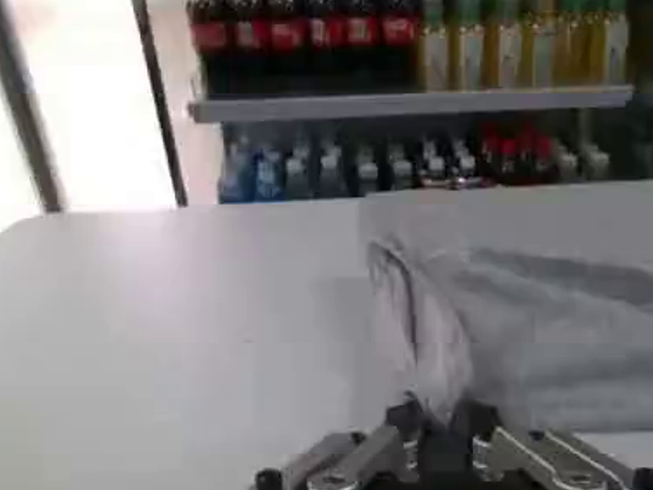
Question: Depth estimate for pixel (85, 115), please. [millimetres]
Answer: approximately 1876 mm

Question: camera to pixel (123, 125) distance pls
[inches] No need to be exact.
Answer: approximately 74 in

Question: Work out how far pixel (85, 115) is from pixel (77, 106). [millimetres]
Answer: approximately 32 mm

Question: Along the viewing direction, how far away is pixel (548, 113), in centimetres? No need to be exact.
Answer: approximately 120 cm

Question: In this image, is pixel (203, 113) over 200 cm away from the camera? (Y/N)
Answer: N

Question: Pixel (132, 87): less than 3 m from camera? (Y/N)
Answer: Y

